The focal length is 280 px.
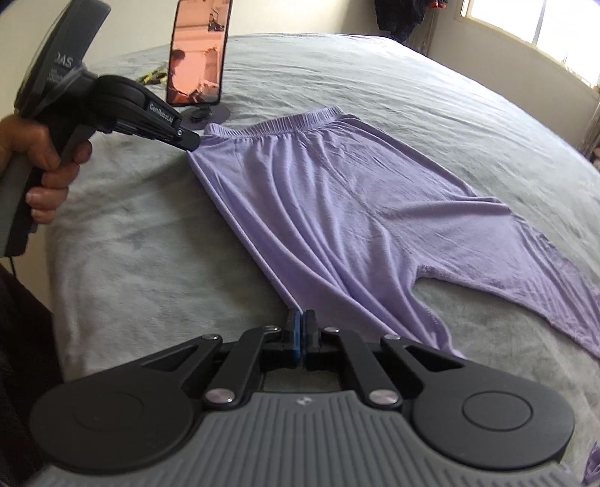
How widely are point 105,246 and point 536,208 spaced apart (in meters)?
0.54

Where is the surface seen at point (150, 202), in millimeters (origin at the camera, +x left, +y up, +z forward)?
(138, 42, 225)

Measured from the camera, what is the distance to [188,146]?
218 mm

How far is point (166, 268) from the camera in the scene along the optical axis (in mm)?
184

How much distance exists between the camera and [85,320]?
0.14 meters

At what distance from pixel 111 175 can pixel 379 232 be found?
0.927ft

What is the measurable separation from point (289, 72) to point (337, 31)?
1901mm

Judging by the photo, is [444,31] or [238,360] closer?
[238,360]

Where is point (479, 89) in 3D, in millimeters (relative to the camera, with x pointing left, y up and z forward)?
(-796, 717, 912)

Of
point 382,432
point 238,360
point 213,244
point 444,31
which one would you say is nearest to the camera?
point 382,432

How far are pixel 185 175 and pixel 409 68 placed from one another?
0.95 m

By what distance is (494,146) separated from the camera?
0.44 metres

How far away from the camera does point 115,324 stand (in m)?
0.15

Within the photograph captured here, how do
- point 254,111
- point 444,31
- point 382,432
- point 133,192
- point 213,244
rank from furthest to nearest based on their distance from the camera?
point 444,31, point 254,111, point 133,192, point 213,244, point 382,432

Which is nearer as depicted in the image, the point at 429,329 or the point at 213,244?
the point at 429,329

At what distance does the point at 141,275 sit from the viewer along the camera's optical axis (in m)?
0.18

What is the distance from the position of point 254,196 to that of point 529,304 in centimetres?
28.0

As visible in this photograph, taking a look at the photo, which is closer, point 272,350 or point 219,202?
point 272,350

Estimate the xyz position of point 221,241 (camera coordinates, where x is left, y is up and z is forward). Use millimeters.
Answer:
(62, 6, 207)

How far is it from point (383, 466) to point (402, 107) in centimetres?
56.3

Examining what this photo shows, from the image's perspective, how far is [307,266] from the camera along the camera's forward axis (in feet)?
0.63

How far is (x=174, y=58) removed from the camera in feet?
0.89

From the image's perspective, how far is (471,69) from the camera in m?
1.71
